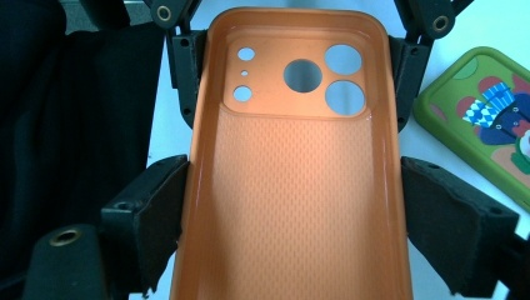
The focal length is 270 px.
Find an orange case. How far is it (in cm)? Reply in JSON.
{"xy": [293, 218], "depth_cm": 8.7}
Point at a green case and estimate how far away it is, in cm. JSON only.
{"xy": [471, 108], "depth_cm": 17.4}
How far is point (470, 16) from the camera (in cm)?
21.3
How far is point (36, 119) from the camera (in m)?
0.206
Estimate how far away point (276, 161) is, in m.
0.094
